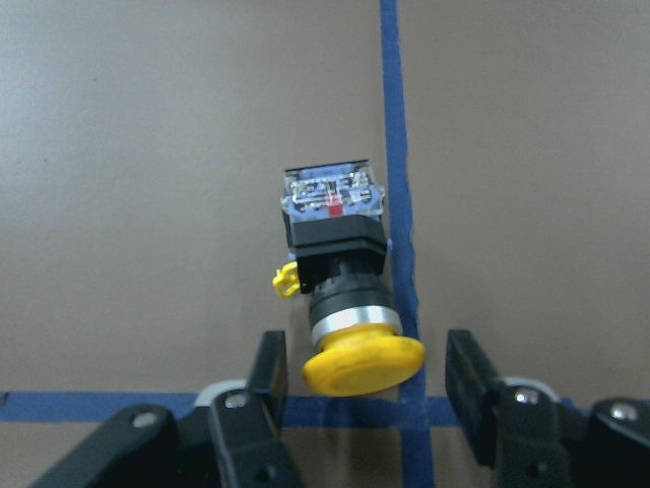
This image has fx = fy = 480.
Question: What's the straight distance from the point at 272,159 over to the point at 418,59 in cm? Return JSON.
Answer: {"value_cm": 10.0}

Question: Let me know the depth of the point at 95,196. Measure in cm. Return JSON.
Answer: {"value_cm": 20.4}

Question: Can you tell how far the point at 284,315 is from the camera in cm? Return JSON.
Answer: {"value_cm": 17.8}

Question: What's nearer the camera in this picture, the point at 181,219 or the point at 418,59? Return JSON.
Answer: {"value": "point at 181,219"}

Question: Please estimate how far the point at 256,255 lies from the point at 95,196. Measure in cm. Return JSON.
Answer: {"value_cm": 7.7}

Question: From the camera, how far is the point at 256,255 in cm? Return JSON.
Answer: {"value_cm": 19.0}

